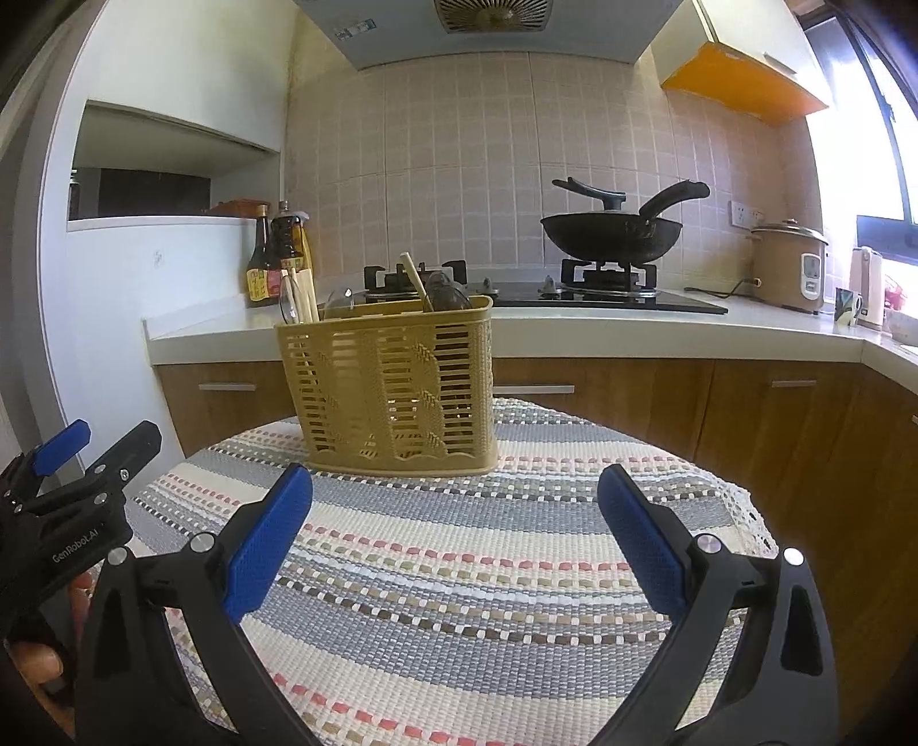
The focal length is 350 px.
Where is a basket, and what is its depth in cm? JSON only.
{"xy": [390, 387], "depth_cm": 28.1}
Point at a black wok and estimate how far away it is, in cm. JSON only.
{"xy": [610, 234], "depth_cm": 56.5}
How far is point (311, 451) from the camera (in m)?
0.32
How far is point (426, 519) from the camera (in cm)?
25.6
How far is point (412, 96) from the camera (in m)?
0.83
